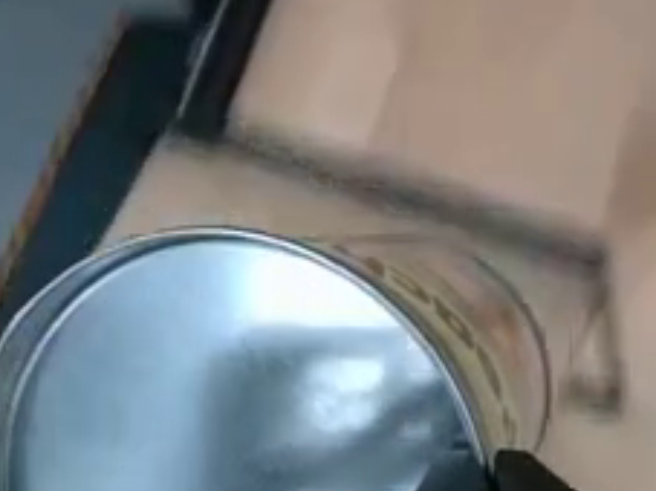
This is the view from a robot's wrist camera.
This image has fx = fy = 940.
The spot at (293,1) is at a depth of 630mm.
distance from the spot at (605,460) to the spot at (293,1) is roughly 362mm
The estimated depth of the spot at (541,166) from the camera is 518mm.
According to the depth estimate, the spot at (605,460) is 433mm from the camera.
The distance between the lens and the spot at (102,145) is 1587mm.
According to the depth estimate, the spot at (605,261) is 480mm from the camera.
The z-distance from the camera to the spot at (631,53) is 534mm.
